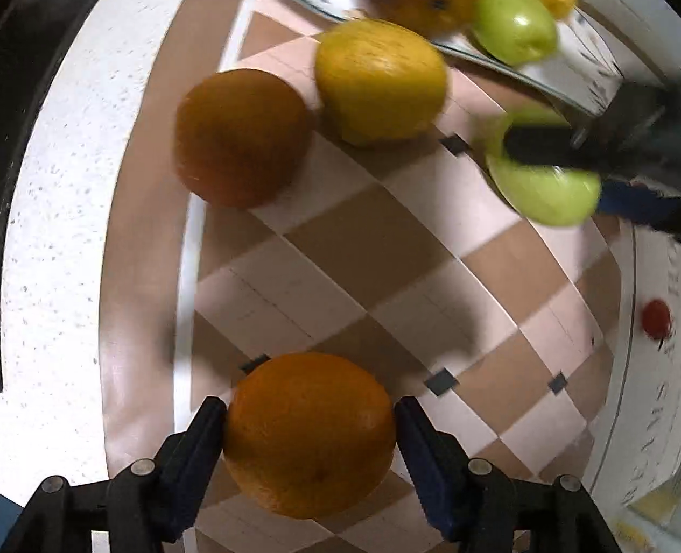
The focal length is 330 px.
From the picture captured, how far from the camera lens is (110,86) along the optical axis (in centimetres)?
13.9

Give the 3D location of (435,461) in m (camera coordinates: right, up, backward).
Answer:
(0.026, -0.047, -0.073)

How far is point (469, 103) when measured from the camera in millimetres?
167

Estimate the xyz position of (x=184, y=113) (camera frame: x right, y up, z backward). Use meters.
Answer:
(-0.053, 0.060, -0.098)

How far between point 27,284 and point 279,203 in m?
0.16

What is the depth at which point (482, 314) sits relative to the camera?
0.524 ft

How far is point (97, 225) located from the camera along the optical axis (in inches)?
5.33

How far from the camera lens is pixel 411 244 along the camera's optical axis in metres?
0.16

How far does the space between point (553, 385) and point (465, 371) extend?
2.78 inches

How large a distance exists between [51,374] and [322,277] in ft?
0.53

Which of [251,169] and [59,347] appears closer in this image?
[251,169]

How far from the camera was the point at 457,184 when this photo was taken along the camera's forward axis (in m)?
0.16

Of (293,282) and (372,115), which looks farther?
(293,282)

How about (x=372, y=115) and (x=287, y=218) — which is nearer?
(x=372, y=115)

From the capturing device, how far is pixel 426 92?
4.49 inches

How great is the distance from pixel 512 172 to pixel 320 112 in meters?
0.10

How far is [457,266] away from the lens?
15.9 cm

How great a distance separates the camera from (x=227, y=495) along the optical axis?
0.448 ft

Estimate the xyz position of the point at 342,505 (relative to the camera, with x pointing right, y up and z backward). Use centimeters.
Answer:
(0.2, -7.6, -9.1)

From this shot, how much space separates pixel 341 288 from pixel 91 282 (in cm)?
12.8

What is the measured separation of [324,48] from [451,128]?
0.09m
